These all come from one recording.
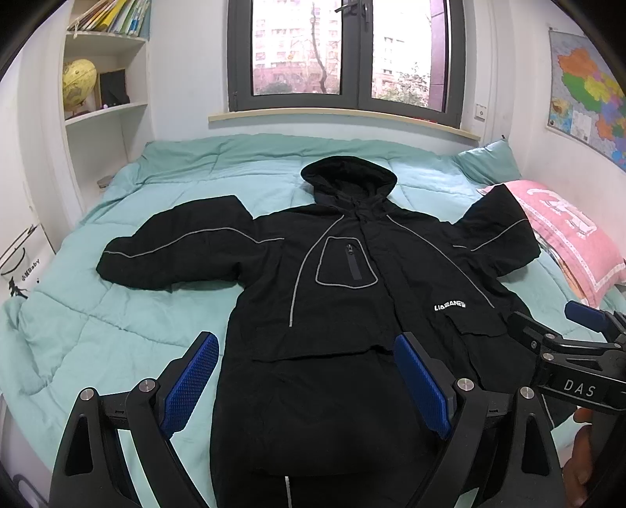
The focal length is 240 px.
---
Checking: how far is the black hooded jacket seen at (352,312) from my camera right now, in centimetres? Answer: around 33.4 cm
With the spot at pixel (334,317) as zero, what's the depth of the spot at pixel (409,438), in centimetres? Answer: around -13.5 cm
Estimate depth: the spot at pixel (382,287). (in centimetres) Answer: around 38.7 cm
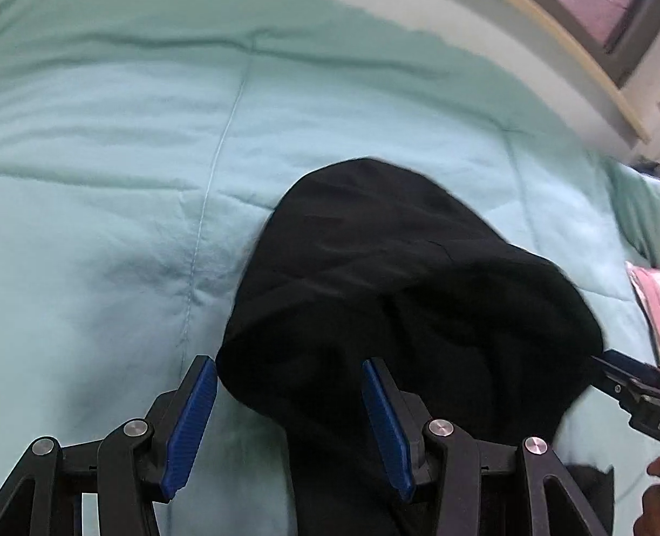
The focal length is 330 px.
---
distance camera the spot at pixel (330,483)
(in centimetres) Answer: around 15.1 cm
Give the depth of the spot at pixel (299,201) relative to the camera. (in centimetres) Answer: around 20.4 cm
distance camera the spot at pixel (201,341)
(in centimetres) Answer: around 16.0 cm
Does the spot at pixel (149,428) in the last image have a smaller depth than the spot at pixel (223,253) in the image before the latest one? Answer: yes
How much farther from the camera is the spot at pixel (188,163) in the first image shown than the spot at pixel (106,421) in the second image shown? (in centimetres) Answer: 71.0 cm
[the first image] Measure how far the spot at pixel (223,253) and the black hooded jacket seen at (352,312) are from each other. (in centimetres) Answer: around 21.8 cm
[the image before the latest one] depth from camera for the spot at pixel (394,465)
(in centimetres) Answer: around 16.2 cm
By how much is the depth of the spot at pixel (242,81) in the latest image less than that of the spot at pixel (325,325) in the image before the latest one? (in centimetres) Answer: 5.7 cm
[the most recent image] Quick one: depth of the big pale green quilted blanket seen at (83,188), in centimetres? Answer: around 15.9 cm
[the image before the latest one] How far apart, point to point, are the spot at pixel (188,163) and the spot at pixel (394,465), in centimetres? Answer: around 107.6 cm
